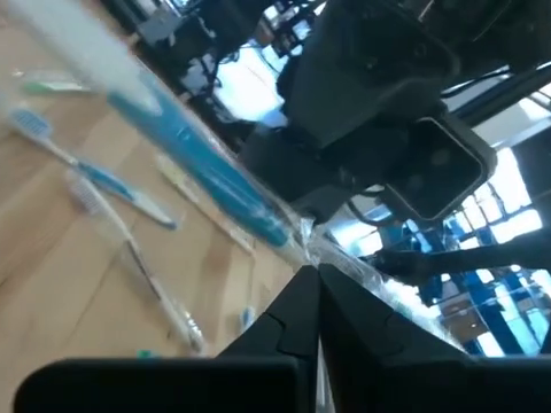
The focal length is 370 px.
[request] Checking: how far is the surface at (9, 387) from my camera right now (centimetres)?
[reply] 21.5 centimetres
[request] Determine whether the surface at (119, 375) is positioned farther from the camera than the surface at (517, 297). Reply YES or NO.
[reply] NO
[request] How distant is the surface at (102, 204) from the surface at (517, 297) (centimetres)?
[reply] 519.3 centimetres
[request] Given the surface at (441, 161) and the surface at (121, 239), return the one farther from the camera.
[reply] the surface at (121, 239)
